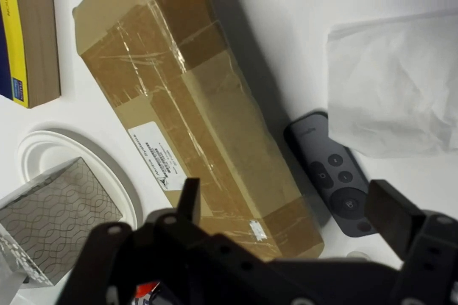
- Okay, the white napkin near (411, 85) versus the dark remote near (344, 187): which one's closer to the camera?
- the white napkin
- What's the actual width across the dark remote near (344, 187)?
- roughly 1.9 inches
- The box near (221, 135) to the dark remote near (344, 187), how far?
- roughly 5.5 inches
